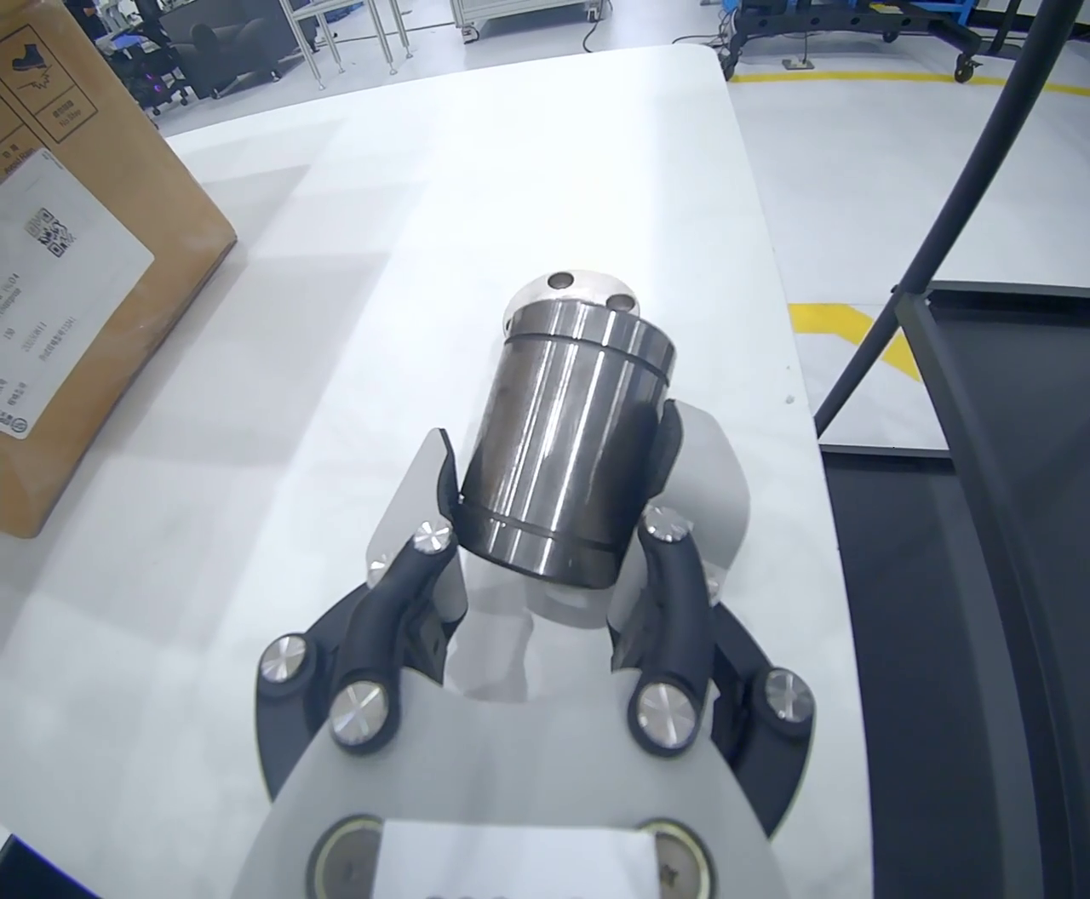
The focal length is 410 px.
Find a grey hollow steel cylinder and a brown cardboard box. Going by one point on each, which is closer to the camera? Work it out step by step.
Grey hollow steel cylinder: pixel (554, 485), depth ~ 10.4 cm
Brown cardboard box: pixel (104, 263), depth ~ 21.1 cm
Comparison: 10.4 < 21.1
Answer: grey hollow steel cylinder
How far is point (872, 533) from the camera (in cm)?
62.2
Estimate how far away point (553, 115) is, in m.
0.304
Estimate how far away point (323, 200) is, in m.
0.302
